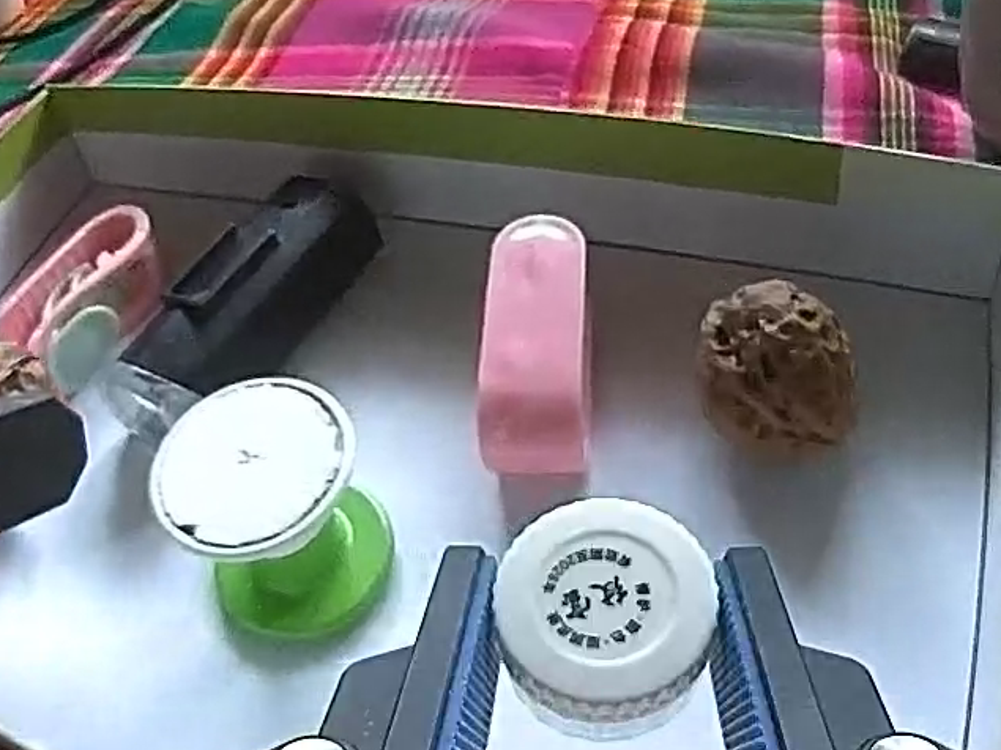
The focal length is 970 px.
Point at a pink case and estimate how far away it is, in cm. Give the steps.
Pixel: (535, 339)
Edge pixels: (481, 345), (588, 345)
Span in pixels = 588 - 481 = 107 px
True span ~ 1.8 cm
Distance = focal length * true span / span in pixels = 970 * 1.8 / 107 = 16.3 cm
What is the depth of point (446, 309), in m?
0.203
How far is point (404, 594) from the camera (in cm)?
16.0
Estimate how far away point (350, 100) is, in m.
0.201
